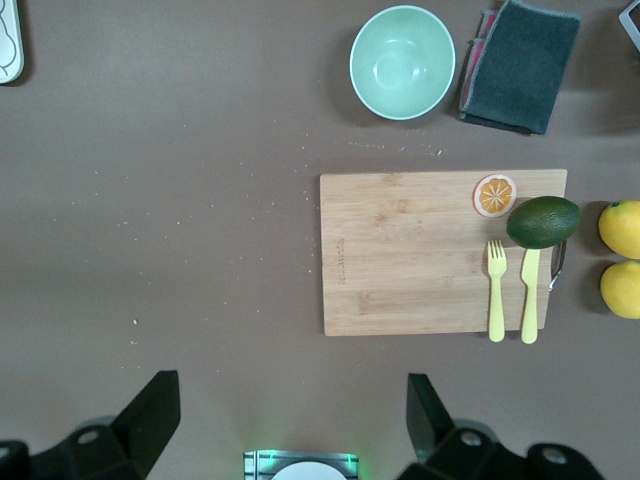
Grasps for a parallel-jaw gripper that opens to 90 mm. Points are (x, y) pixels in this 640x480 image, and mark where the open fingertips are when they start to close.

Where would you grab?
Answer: [[512, 244], [568, 196]]

